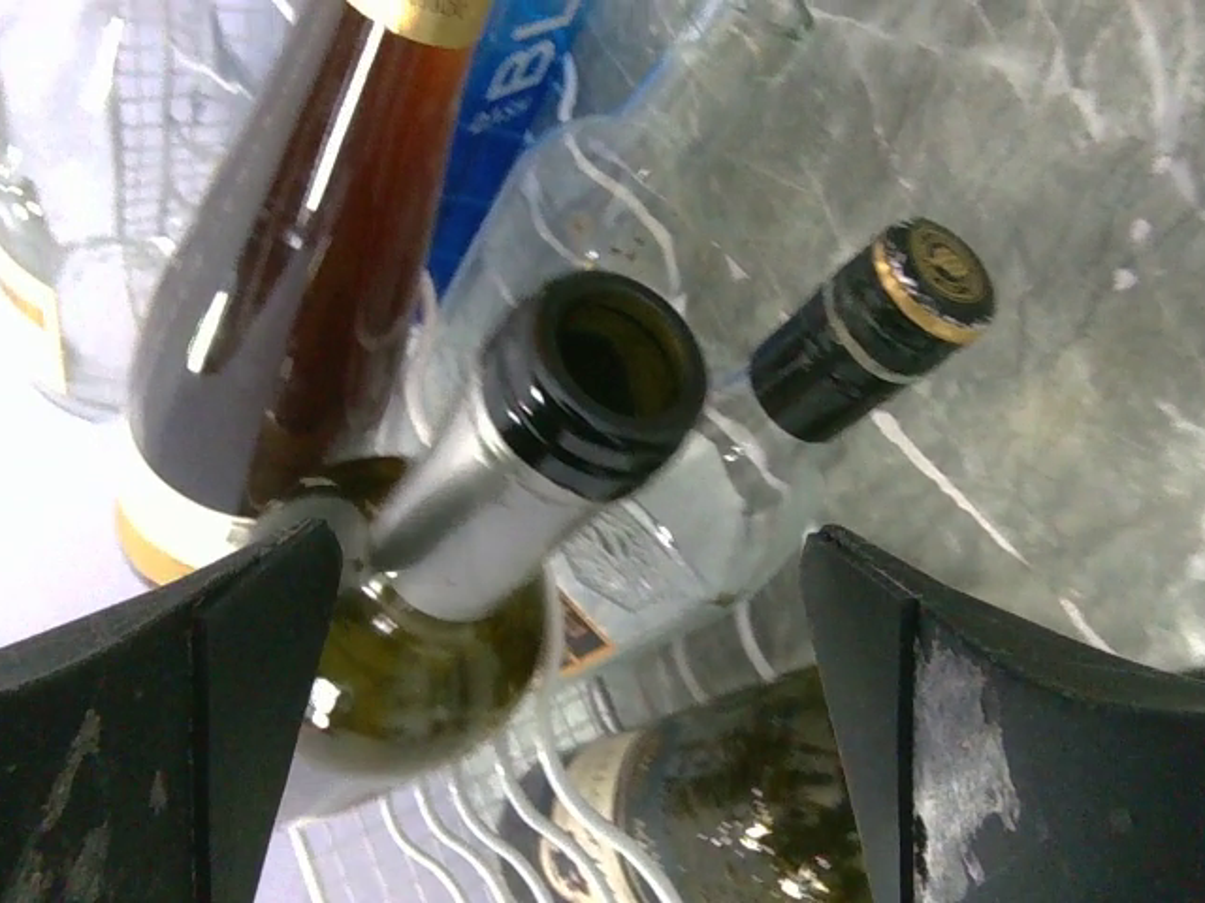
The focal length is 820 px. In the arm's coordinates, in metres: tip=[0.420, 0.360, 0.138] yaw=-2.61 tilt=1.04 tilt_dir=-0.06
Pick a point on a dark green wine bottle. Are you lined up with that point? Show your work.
Dark green wine bottle: at (722, 781)
Spot straight below the gripper: (568, 550)
Gap right in the picture ≈ -0.011 m (measured in the arm's xy plane; from this camera angle, the point appears right of the landing spot)
Gap up in the picture ≈ -0.093 m
Picture right, in the arm's axes = (cos(yaw), sin(yaw)) = (cos(-2.61), sin(-2.61)) = (-0.862, -0.507)
Picture up, in the arm's axes = (-sin(yaw), cos(yaw)) = (0.507, -0.862)
Move = gap right * picture right + gap up * picture up = -0.011 * (-0.862, -0.507) + (-0.093) * (0.507, -0.862) = (-0.038, 0.086) m
New position = tip + move = (0.420, 0.360) + (-0.038, 0.086) = (0.382, 0.446) m
Length of the move = sqrt((-0.038)^2 + 0.086^2) = 0.094 m
Lined up (within 0.02 m)? 0.094 >= 0.02, so no
